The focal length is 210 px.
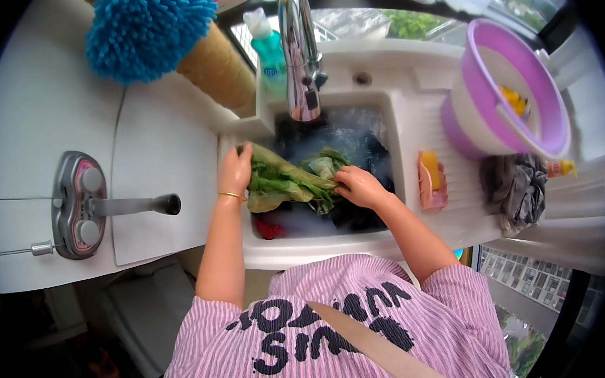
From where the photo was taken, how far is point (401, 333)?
0.184 meters

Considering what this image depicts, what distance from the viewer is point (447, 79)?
0.497 metres

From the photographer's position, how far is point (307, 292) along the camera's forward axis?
1.140 ft

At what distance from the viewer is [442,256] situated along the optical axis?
325 mm

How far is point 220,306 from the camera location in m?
0.306

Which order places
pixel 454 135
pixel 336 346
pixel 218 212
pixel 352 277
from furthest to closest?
pixel 454 135 → pixel 218 212 → pixel 352 277 → pixel 336 346

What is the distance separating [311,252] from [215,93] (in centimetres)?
47.1

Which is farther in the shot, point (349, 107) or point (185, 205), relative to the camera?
point (349, 107)

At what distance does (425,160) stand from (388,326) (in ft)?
1.406

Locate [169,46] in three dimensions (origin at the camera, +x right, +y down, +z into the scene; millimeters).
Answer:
(-171, -183, 188)

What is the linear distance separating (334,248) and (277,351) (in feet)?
1.322

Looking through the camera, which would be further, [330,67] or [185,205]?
[330,67]

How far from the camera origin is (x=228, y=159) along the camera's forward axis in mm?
406

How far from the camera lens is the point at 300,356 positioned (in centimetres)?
17.5

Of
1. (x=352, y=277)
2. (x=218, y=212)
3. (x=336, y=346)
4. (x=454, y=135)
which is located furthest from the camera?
(x=454, y=135)

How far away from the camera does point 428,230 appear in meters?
0.374

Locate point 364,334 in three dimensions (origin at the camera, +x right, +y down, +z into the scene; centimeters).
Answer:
(7.4, 17.2, 19.9)

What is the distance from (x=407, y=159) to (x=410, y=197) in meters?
0.100

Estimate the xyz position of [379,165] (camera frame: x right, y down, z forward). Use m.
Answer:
(0.227, -0.068, 0.593)

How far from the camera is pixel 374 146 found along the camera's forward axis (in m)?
0.597

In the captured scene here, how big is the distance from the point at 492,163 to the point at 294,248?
65.1 centimetres

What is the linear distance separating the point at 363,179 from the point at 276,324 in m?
0.374
